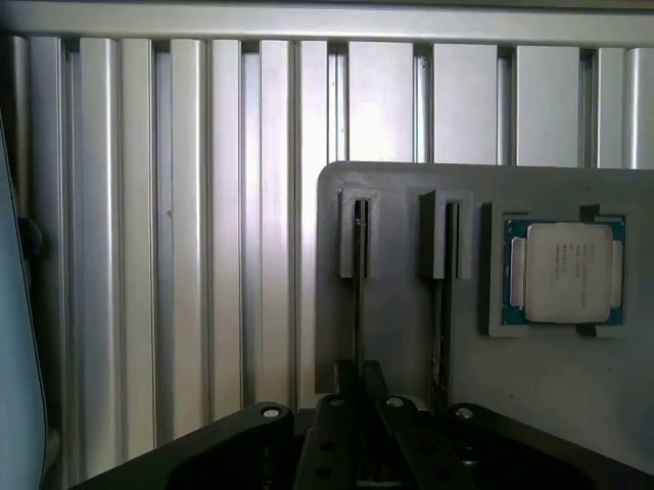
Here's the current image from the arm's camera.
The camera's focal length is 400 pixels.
**Would the square silver processor at column 569, row 273 go between two walls 2 centimetres apart?
(A) Yes
(B) No**
(B)

**Please tell me the depth of the grey holder at column 404, row 337 as seen from the camera.
(A) 26.0 centimetres
(B) 18.1 centimetres**
(B)

